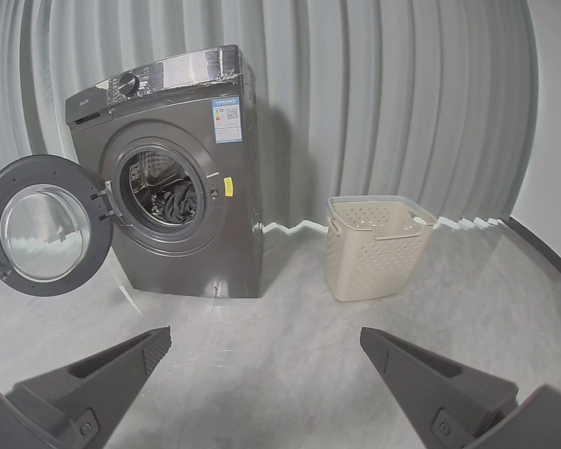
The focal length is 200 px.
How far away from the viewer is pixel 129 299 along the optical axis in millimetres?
742

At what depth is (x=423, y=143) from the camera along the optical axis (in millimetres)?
1007

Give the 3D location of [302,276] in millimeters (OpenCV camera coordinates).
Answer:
(106, 238, 922)

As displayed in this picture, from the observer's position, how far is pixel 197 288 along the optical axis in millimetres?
751

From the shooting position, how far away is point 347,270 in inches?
27.43

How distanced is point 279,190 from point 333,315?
71.2cm

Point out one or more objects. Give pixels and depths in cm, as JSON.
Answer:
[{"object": "washing machine", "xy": [230, 240], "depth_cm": 63.8}, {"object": "clothes", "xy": [175, 201], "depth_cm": 69.4}, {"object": "laundry basket", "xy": [370, 265], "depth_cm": 68.1}]

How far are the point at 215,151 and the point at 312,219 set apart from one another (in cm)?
88.1

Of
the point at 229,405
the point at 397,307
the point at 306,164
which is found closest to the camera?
the point at 229,405

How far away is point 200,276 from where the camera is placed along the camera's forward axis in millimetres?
715

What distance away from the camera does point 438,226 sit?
1310 mm

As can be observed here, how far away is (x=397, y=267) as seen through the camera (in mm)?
705

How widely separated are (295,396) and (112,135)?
3.052ft

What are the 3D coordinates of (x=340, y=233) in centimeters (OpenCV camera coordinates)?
(20.3, 2.8, 67.9)

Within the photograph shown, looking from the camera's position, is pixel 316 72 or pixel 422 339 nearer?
pixel 422 339

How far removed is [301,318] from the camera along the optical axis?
28.35 inches

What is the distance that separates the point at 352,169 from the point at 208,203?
0.85 m

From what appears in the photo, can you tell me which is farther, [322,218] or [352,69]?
[322,218]
